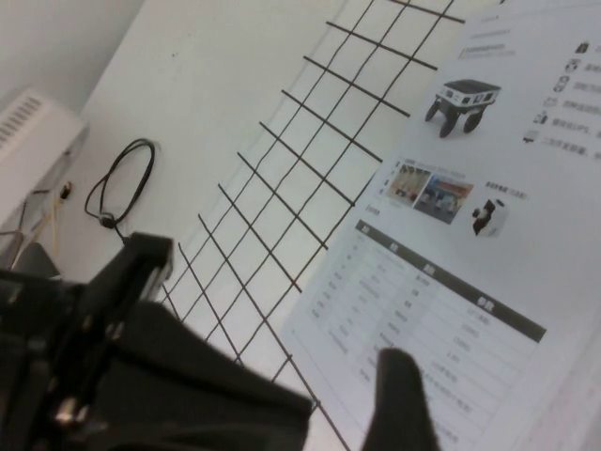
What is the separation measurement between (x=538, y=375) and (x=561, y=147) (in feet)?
0.414

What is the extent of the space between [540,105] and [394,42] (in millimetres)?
197

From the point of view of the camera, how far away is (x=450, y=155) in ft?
1.259

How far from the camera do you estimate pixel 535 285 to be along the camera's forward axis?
301 millimetres

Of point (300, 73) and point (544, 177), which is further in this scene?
point (300, 73)

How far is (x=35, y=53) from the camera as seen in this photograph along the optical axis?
1.010 meters

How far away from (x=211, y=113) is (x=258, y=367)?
14.12 inches

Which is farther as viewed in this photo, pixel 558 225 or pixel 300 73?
pixel 300 73

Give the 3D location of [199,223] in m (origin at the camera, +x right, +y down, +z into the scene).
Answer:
(-0.108, -0.016, 0.619)

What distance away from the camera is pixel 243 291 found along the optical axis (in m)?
0.517

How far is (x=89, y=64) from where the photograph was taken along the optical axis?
107.0 centimetres

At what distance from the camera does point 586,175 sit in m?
0.301

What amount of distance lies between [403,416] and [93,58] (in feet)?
3.665

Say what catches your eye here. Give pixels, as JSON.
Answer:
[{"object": "white box", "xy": [33, 131]}, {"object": "looped cable", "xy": [122, 183]}]

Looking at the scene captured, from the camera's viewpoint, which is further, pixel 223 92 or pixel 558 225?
pixel 223 92

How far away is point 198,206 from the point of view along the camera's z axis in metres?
0.634

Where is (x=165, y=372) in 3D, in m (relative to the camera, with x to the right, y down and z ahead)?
(-0.044, 0.044, 0.189)

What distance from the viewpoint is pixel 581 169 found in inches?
11.98
